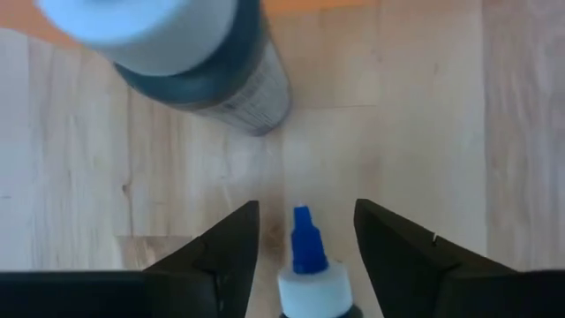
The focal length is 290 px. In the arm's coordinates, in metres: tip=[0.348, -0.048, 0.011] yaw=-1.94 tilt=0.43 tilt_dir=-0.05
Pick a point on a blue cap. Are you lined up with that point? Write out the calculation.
Blue cap: pixel (309, 256)
Going straight down, the gripper lands at: (313, 206)
Gap right in the image ~ -0.001 m
Gap up in the image ~ -0.017 m
Image right, in the arm's axes = (cos(yaw), sin(yaw)) = (cos(-1.94), sin(-1.94)) = (-0.361, -0.933)
Image up, in the arm's axes = (-sin(yaw), cos(yaw)) = (0.933, -0.361)
Move = gap right * image right + gap up * image up = -0.001 * (-0.361, -0.933) + (-0.017) * (0.933, -0.361) = (-0.016, 0.007) m
New position = tip + move = (0.348, -0.048) + (-0.016, 0.007) = (0.332, -0.041) m
Distance to move = sqrt((-0.016)**2 + 0.007**2) = 0.017 m
Lined up (within 0.02 m)? 0.017 < 0.02, so yes
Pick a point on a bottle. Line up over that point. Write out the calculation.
Bottle: pixel (314, 287)
Going straight down, the gripper lands at: (313, 206)
Gap right in the image ~ 0.002 m
Gap up in the image ~ -0.026 m
Image right, in the arm's axes = (cos(yaw), sin(yaw)) = (cos(-1.94), sin(-1.94)) = (-0.361, -0.933)
Image up, in the arm's axes = (-sin(yaw), cos(yaw)) = (0.933, -0.361)
Move = gap right * image right + gap up * image up = 0.002 * (-0.361, -0.933) + (-0.026) * (0.933, -0.361) = (-0.025, 0.008) m
New position = tip + move = (0.348, -0.048) + (-0.025, 0.008) = (0.323, -0.040) m
Distance to move = sqrt((-0.025)**2 + 0.008**2) = 0.026 m
Lined up already (within 0.02 m)? 0.026 >= 0.02, so no
